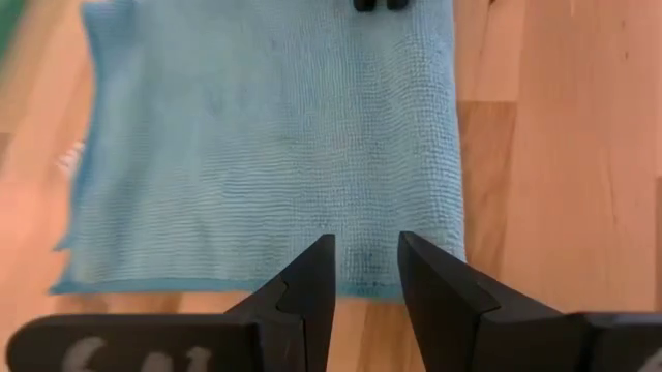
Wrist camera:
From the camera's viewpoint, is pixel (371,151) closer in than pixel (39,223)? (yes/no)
yes
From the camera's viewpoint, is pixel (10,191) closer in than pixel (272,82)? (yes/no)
no
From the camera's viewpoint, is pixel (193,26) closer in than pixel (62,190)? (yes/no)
yes
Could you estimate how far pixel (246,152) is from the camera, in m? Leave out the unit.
0.149
